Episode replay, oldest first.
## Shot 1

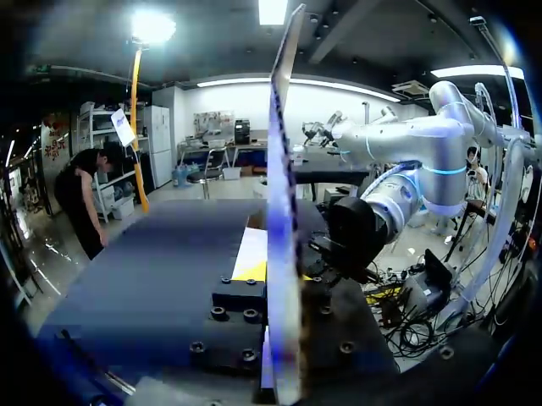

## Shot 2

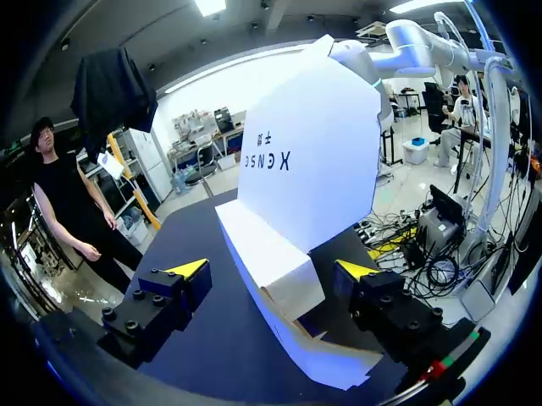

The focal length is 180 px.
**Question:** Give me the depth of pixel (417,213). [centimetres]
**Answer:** 109

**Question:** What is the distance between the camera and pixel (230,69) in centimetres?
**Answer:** 382

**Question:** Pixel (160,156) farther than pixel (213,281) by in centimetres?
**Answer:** 357

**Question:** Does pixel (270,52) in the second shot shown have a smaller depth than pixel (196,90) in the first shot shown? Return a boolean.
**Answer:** true

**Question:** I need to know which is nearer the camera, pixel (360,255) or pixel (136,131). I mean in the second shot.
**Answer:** pixel (360,255)

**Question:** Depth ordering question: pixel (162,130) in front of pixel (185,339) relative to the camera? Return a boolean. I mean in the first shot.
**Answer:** false

